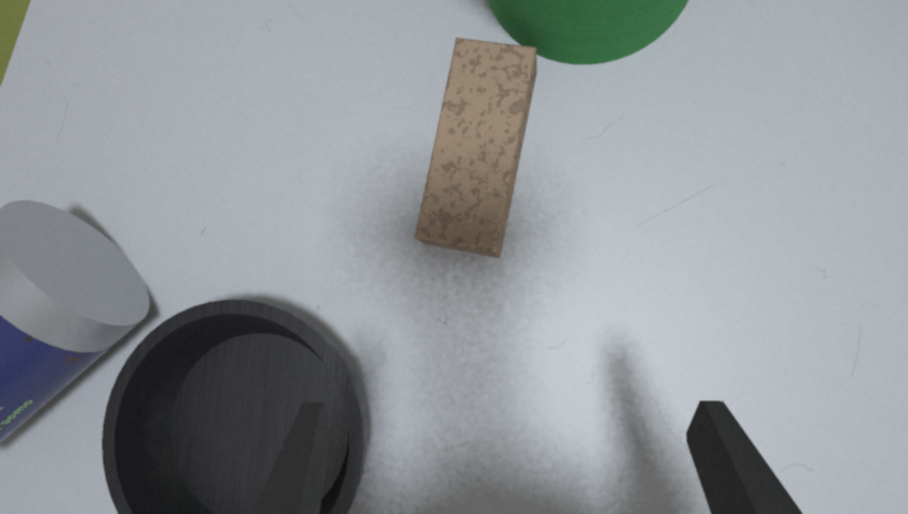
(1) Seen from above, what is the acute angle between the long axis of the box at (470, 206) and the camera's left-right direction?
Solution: ~78 deg
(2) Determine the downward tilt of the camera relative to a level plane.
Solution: ~80 deg
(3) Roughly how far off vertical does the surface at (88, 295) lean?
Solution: ~0 deg
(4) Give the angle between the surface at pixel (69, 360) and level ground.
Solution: ~79 deg
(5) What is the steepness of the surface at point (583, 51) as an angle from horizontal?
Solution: ~87 deg
